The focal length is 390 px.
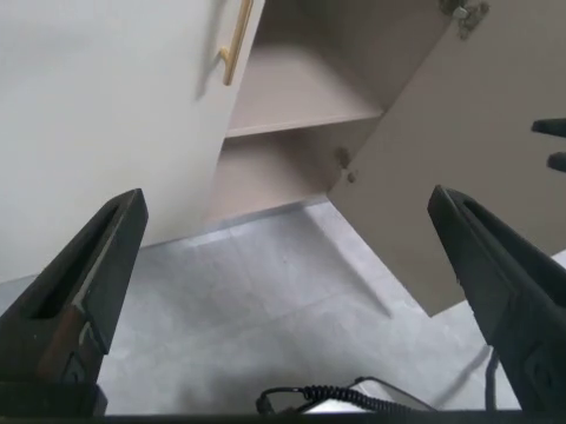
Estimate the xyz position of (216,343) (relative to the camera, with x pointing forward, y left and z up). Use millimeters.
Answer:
(855, 152, -297)

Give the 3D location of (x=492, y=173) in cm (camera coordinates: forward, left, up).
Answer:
(69.1, -36.7, 6.7)

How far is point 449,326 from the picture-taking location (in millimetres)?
1087

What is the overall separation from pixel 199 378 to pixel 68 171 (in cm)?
51.8

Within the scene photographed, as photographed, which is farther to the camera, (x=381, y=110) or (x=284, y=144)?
(x=284, y=144)

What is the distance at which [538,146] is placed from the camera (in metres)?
0.62

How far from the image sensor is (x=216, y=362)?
833 millimetres

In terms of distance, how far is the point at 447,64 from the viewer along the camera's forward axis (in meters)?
0.69

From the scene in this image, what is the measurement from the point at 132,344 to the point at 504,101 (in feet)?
2.75

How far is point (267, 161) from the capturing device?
3.346ft

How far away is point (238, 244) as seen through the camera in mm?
1010

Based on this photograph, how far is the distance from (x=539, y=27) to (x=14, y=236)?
85.4 cm

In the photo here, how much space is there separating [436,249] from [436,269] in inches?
2.12

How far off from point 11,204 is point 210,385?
530 mm

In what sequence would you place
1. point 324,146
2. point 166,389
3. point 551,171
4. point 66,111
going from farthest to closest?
point 324,146, point 166,389, point 551,171, point 66,111

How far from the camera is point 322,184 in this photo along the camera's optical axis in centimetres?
104.9

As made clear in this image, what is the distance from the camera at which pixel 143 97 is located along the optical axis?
46.5 cm

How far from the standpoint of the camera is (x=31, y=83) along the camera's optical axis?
377 mm

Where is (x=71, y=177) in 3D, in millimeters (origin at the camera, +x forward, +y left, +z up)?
(524, 299, 49)

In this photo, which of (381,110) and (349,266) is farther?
(349,266)

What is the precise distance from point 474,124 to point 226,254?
0.62 m

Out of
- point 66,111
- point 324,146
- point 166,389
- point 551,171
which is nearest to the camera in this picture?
point 66,111

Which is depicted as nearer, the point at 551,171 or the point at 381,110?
the point at 551,171
